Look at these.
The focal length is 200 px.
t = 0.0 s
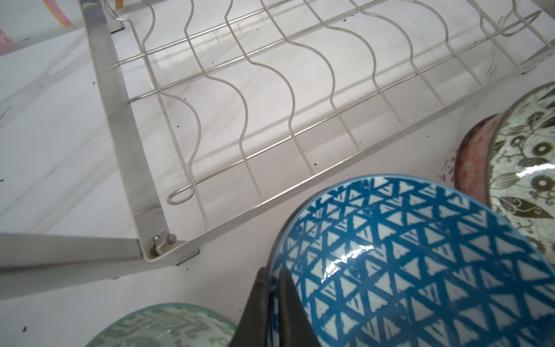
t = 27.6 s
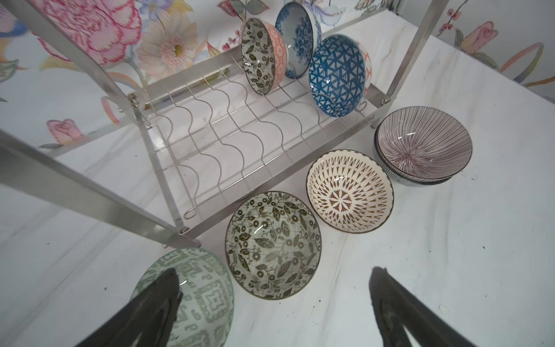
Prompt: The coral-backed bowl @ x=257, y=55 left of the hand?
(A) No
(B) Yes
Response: B

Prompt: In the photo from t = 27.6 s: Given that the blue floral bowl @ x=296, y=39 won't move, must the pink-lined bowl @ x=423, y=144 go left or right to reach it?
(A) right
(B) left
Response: B

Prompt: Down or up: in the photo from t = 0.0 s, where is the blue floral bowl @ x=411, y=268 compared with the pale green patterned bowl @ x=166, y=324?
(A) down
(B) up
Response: B

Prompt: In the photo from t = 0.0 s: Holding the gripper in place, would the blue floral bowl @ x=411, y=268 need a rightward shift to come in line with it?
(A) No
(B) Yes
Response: A

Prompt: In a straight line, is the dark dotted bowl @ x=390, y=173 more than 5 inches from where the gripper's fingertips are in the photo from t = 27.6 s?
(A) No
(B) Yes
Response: B

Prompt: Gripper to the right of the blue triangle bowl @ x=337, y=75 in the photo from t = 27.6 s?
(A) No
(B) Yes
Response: A

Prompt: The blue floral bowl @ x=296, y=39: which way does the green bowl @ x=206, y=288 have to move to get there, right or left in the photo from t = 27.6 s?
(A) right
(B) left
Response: A

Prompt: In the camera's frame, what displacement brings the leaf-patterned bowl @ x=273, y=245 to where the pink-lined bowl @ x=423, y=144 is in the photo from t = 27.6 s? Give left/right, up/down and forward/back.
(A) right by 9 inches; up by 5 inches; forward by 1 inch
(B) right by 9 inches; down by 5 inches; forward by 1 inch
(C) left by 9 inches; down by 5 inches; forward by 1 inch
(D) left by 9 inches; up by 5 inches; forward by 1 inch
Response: A

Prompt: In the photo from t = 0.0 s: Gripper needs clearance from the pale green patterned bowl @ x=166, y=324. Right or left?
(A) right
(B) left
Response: A

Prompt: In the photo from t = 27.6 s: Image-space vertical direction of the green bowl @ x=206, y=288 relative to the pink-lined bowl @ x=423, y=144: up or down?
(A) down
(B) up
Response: A

